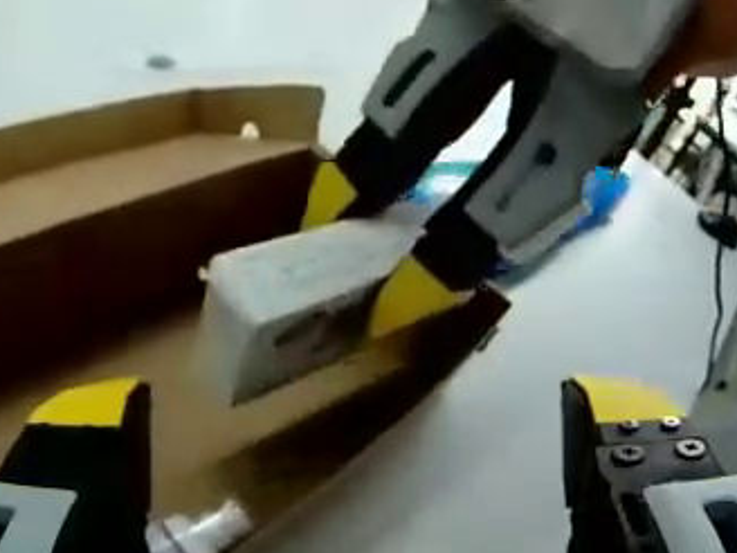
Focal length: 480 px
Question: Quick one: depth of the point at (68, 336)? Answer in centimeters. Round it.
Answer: 22

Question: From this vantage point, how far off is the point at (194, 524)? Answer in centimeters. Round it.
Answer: 18

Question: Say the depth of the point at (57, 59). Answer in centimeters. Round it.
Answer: 41

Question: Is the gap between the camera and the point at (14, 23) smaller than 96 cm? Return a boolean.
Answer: True

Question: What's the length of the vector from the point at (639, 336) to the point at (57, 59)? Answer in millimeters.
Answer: 664

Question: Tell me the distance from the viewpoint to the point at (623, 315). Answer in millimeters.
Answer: 401

